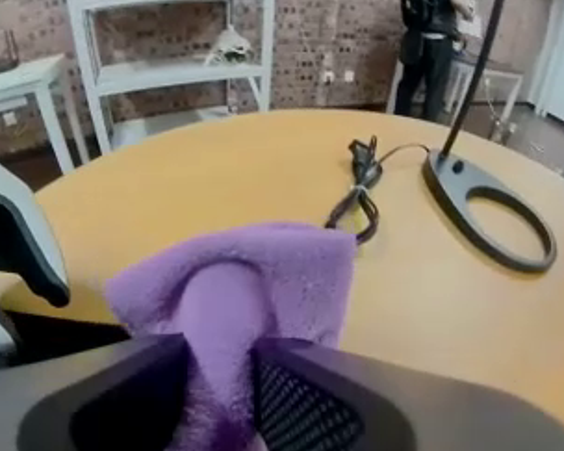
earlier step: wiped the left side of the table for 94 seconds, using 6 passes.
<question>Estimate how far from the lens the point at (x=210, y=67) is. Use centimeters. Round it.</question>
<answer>The distance between the camera and the point at (x=210, y=67) comes out to 134 cm.</answer>
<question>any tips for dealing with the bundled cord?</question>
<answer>move it aside gently, don't tug it</answer>
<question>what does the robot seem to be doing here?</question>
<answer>wiping down a table</answer>
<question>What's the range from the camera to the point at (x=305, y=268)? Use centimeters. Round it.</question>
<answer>The point at (x=305, y=268) appears at a camera distance of 11 cm.</answer>
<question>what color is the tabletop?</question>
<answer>the tabletop is a yellowish tan.</answer>
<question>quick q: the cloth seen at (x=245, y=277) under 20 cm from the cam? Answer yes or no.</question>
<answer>yes</answer>
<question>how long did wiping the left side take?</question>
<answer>it took 94 seconds.</answer>
